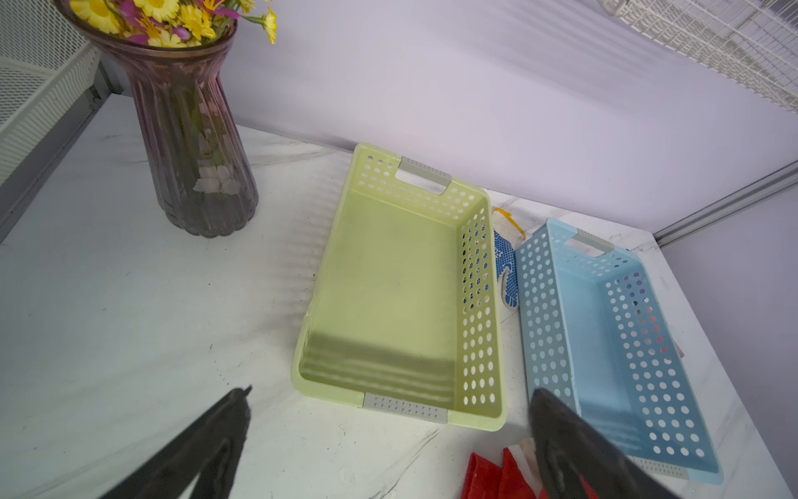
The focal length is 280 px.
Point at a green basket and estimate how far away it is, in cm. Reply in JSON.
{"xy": [400, 344], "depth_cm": 35.2}
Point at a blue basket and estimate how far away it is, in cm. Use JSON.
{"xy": [599, 349], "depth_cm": 46.3}
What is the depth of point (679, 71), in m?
0.407
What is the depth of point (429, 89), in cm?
42.5
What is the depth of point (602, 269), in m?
0.508
